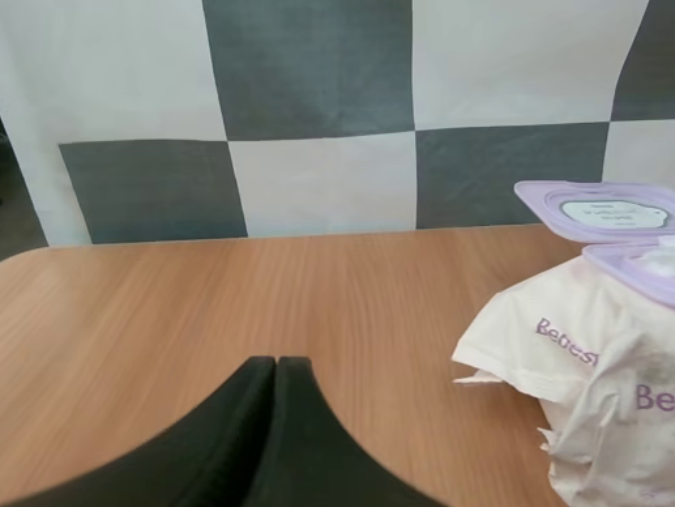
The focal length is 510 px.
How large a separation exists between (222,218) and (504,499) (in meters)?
0.325

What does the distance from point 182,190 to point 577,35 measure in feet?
1.117

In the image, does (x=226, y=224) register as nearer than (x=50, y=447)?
No

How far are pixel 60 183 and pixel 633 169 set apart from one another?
50.3 cm

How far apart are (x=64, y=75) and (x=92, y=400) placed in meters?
0.264

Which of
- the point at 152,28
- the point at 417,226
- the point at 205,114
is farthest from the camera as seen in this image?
the point at 417,226

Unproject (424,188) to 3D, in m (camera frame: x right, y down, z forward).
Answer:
(0.075, -0.056, 0.438)

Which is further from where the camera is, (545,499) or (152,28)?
(152,28)

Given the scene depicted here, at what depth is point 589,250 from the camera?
259mm

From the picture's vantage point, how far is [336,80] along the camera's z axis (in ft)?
1.293

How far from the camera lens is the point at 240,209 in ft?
1.504

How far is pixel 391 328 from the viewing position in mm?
354

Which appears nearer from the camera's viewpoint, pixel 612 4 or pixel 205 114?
pixel 612 4

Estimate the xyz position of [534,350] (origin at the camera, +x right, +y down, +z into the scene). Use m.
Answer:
(0.091, 0.045, 0.236)

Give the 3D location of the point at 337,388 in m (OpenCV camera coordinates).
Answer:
(0.000, 0.082, 0.312)

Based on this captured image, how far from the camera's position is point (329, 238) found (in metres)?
0.465

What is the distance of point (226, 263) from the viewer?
17.51 inches

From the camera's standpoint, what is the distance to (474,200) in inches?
17.38

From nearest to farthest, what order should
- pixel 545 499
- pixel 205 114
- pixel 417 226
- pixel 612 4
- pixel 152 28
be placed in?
pixel 545 499 < pixel 612 4 < pixel 152 28 < pixel 205 114 < pixel 417 226

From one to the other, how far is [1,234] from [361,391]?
2.415 metres

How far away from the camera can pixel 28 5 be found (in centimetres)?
38.0

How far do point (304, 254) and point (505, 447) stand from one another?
0.782 ft

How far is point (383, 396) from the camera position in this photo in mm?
303
